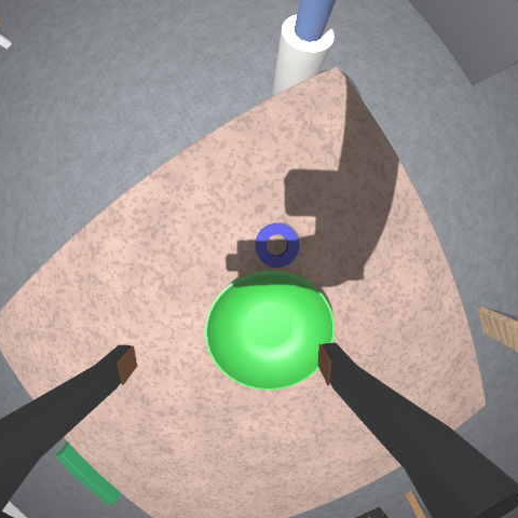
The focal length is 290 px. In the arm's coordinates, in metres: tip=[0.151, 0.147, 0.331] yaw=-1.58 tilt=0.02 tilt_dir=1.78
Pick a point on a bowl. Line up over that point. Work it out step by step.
Bowl: at (269, 329)
Spot straight below the gripper: (245, 262)
Gap right in the picture ≈ 0.035 m
Gap up in the picture ≈ -0.108 m
Picture right, in the arm's axes = (cos(yaw), sin(yaw)) = (cos(-1.58), sin(-1.58)) = (-0.009, -1.000)
Picture up, in the arm's axes = (-sin(yaw), cos(yaw)) = (1.000, -0.009)
Move = gap right * picture right + gap up * picture up = 0.035 * (-0.009, -1.000) + (-0.108) * (1.000, -0.009) = (-0.108, -0.034) m
Target = tip + move = (0.151, 0.147) + (-0.108, -0.034) = (0.043, 0.113) m
Length of the move = sqrt((-0.108)^2 + (-0.034)^2) = 0.113 m
Lined up to begin with (within 0.02 m)? 0.113 >= 0.02, so no
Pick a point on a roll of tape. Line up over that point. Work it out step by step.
Roll of tape: at (283, 257)
Spot straight below the gripper: (245, 262)
Gap right in the picture ≈ 0.056 m
Gap up in the picture ≈ 0.010 m
Picture right, in the arm's axes = (cos(yaw), sin(yaw)) = (cos(-1.58), sin(-1.58)) = (-0.009, -1.000)
Picture up, in the arm's axes = (-sin(yaw), cos(yaw)) = (1.000, -0.009)
Move = gap right * picture right + gap up * picture up = 0.056 * (-0.009, -1.000) + 0.010 * (1.000, -0.009) = (0.009, -0.056) m
Target = tip + move = (0.151, 0.147) + (0.009, -0.056) = (0.160, 0.091) m
Length of the move = sqrt(0.009^2 + (-0.056)^2) = 0.057 m
Lined up to begin with (within 0.02 m)? 0.057 >= 0.02, so no
